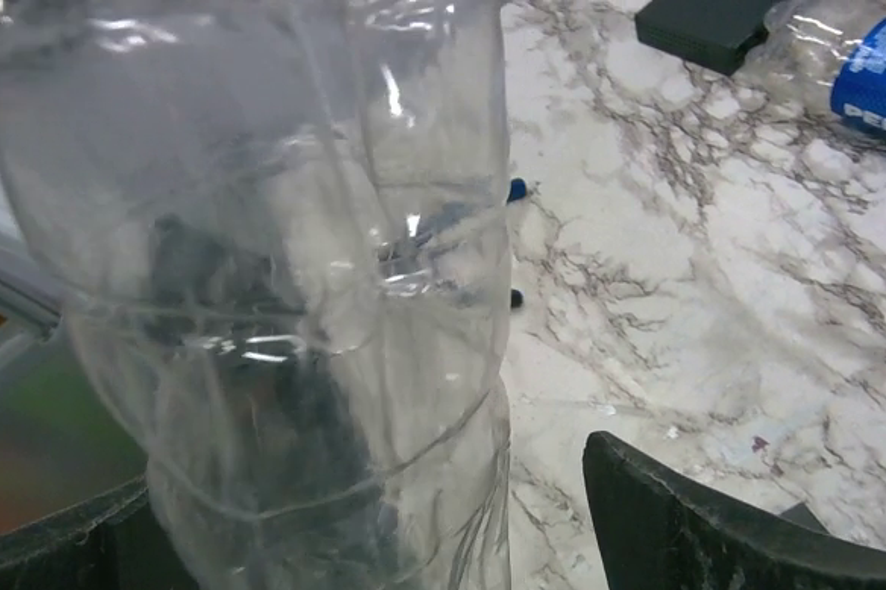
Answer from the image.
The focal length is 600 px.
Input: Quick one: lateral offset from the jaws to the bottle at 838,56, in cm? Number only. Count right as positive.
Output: 26.8
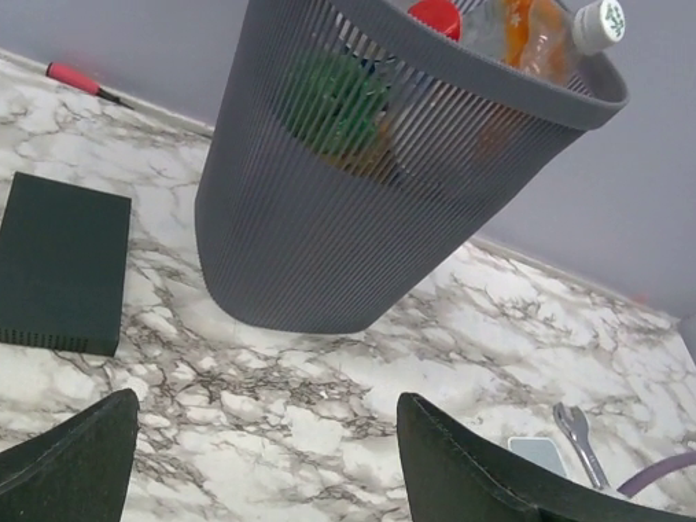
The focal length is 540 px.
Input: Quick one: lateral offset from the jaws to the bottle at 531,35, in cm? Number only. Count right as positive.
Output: 18.2
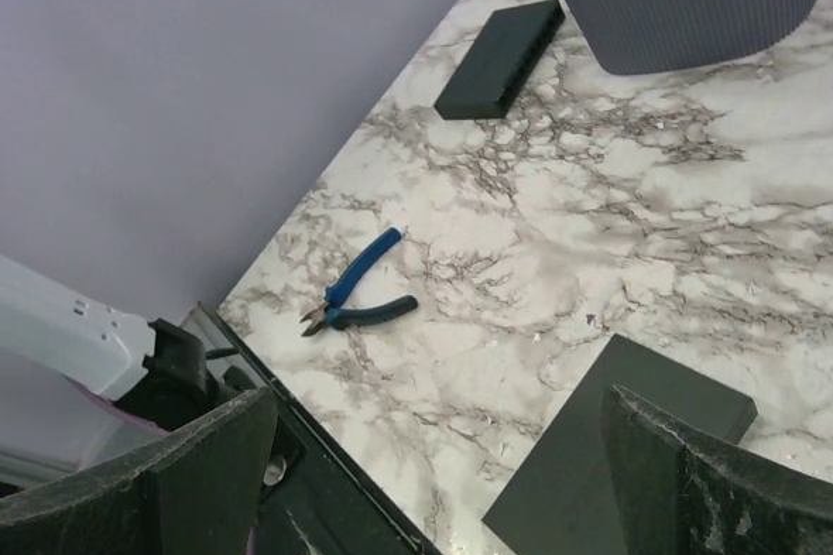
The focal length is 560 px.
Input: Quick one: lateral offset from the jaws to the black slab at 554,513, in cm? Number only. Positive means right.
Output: 6.8
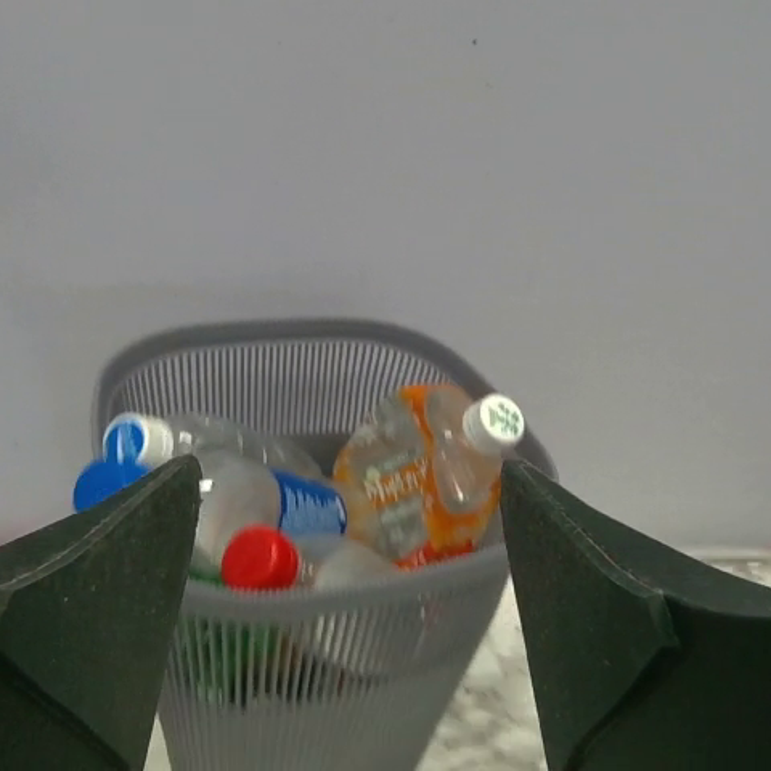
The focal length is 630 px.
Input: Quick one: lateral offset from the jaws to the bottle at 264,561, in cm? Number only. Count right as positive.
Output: -4.2
